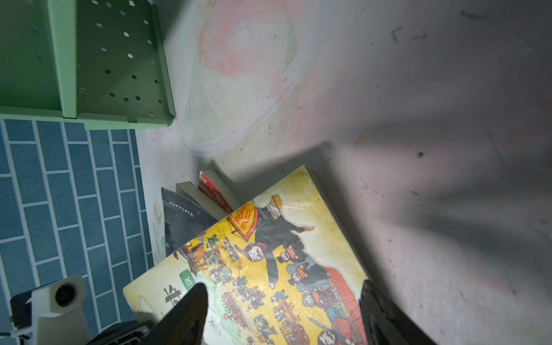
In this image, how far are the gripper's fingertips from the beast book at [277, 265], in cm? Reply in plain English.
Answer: roughly 5.2 centimeters
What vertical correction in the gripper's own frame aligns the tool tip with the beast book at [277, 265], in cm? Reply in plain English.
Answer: The gripper should go 3.1 centimeters down.
